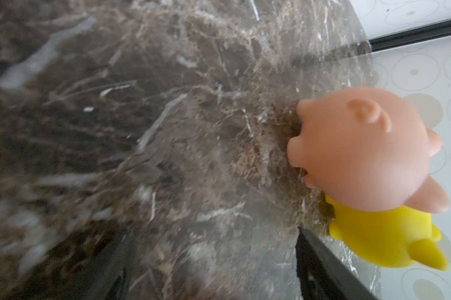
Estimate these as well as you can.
Suppose the picture were reflected as in a mirror. Where would the peach-pink piggy bank at (357,152) sit relative to the gripper, right or left? Format: JSON
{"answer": "left"}

Moving the yellow piggy bank at (383,236) which way, left or right, would make it less off-centre in the picture? Format: JSON
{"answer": "left"}

